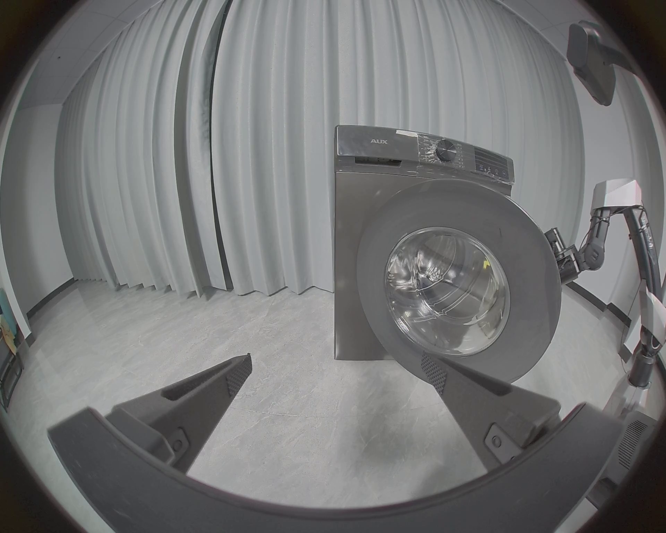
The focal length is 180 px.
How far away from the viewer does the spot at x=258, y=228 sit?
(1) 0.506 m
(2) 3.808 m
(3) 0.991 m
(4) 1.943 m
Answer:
3
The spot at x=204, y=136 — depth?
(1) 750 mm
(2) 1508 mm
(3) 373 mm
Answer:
1
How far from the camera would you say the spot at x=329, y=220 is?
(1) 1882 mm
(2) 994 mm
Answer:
2
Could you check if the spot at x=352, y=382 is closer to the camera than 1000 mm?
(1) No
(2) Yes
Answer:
2
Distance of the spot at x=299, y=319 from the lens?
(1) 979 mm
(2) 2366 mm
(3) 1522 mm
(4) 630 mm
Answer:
1
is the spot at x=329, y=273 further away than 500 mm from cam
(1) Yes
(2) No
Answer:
1
